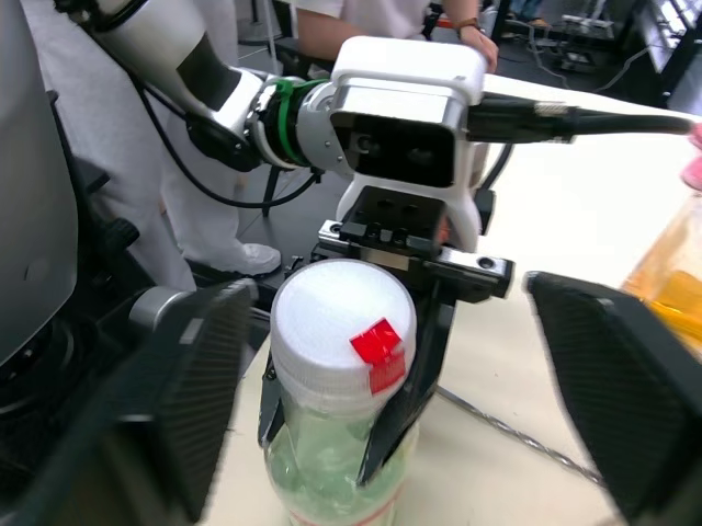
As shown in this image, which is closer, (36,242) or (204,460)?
(204,460)

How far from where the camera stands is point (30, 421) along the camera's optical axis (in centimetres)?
32.8

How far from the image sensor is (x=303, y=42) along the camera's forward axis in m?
0.961

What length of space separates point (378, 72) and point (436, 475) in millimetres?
226

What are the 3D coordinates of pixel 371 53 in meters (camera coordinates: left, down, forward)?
(-0.006, -0.070, 0.145)

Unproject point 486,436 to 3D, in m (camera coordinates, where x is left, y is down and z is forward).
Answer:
(-0.086, 0.115, 0.274)

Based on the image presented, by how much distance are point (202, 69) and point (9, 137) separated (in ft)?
0.422

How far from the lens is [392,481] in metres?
0.149

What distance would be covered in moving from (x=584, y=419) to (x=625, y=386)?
0.015 m

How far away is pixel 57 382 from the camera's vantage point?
0.350 m

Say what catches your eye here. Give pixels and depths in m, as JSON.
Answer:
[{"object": "cap", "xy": [341, 319], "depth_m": 0.109}]

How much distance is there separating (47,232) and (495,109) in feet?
1.000

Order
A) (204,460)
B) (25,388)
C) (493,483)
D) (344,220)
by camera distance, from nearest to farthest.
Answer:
(204,460) → (344,220) → (493,483) → (25,388)

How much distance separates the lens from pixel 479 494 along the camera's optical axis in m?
0.249

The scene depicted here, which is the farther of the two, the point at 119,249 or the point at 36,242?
the point at 119,249

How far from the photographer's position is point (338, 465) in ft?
0.444

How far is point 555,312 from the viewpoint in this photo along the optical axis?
3.54 inches

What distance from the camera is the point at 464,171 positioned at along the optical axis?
0.561 ft
